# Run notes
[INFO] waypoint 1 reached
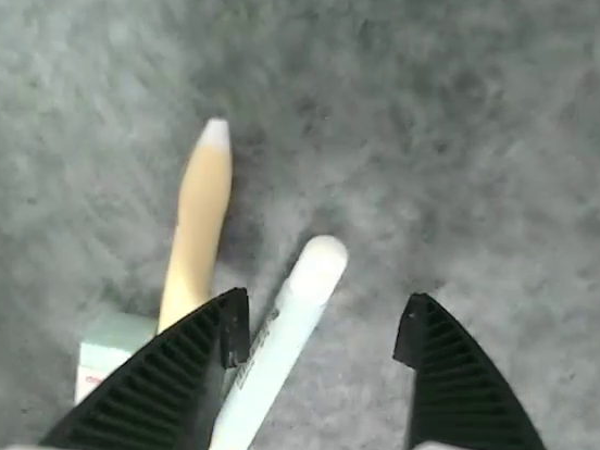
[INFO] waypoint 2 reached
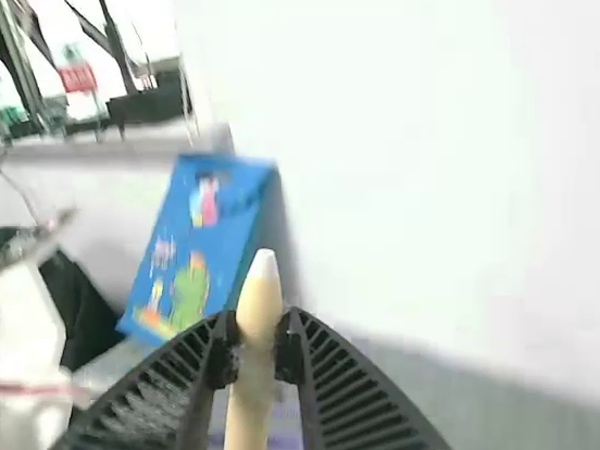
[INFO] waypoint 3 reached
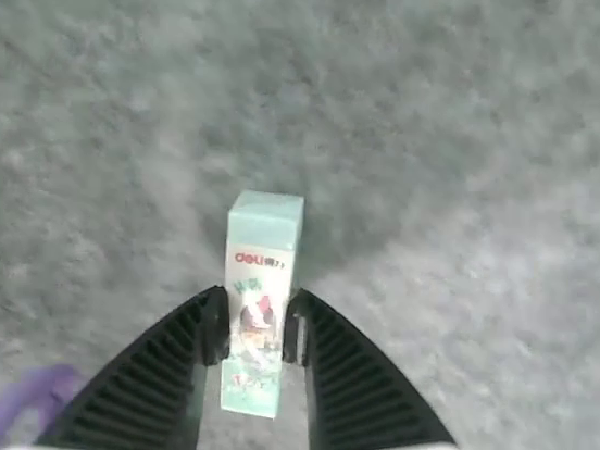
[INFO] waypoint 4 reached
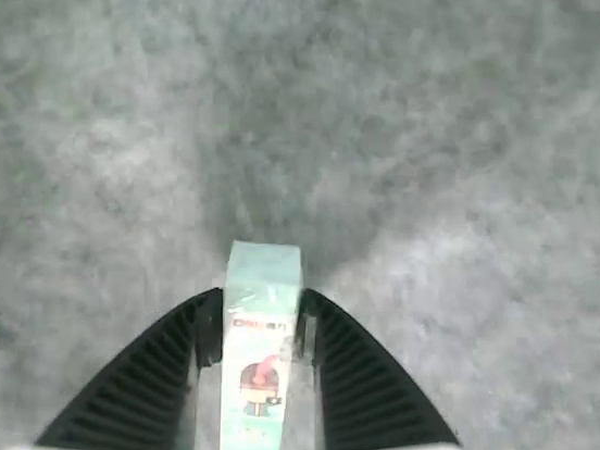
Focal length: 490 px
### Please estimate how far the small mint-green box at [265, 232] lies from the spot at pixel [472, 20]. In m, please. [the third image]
0.065 m

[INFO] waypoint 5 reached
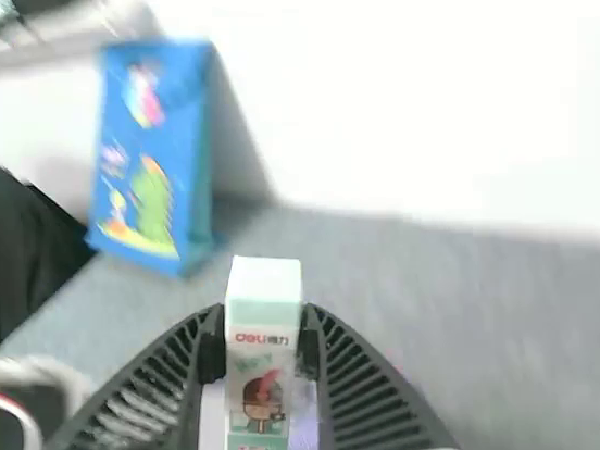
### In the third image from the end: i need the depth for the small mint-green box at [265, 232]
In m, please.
0.110 m

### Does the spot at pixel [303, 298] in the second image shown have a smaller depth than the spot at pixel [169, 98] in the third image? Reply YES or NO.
NO

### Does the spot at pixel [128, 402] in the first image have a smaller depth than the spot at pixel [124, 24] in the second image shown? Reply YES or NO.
YES

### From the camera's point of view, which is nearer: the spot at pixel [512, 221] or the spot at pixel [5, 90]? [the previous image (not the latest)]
the spot at pixel [5, 90]

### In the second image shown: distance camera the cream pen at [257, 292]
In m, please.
0.123 m

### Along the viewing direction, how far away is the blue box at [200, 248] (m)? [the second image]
0.646 m

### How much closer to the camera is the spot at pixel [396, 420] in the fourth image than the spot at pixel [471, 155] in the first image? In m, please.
0.032 m

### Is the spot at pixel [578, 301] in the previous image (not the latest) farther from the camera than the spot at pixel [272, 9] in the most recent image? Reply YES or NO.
NO

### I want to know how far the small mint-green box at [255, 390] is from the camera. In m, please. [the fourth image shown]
0.125 m

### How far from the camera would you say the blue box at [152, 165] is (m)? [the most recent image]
0.601 m

